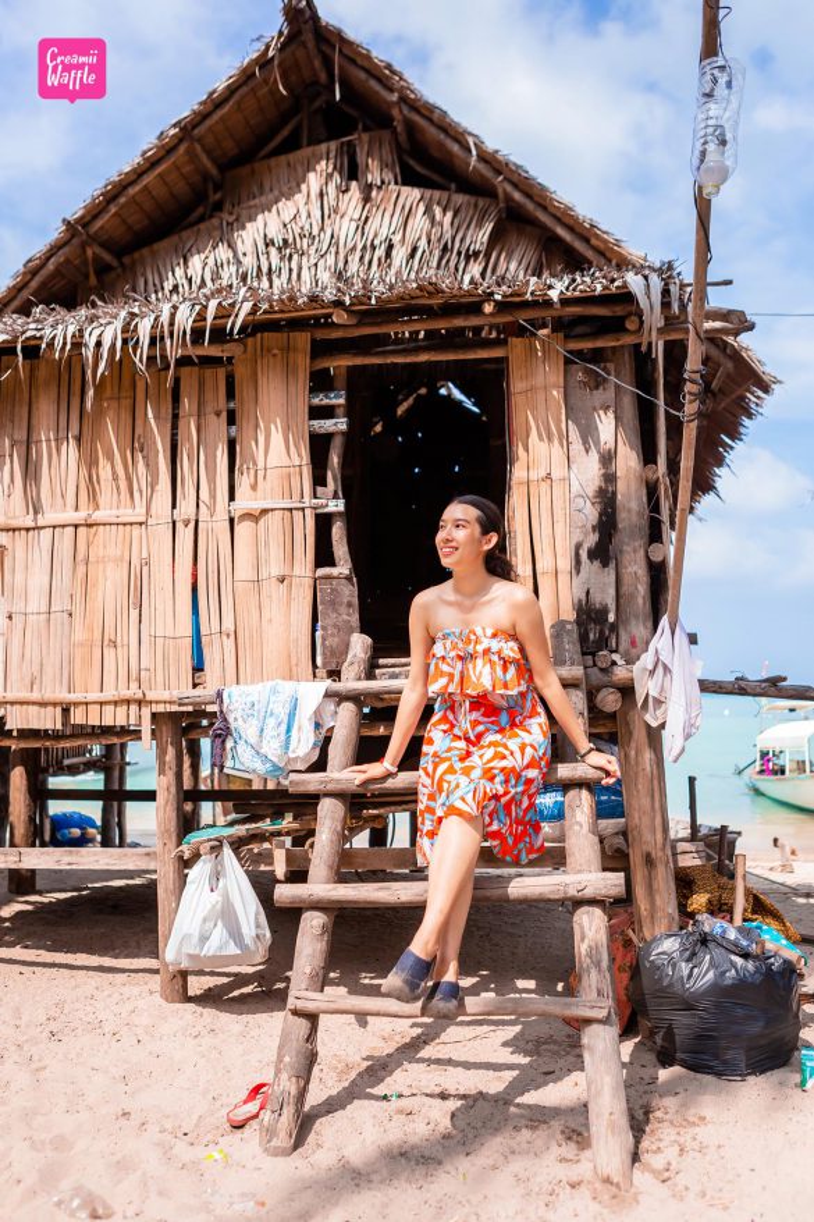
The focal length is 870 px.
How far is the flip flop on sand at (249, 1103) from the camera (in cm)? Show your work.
Edges: (271, 1085), (231, 1128)
Physical size ~ 22.9 cm
Apparent size = sqrt((271 - 231)**2 + (1128 - 1085)**2) = 59 px
Distance = focal length * physical size / apparent size = 870 * 22.9 / 59 = 337.7 cm
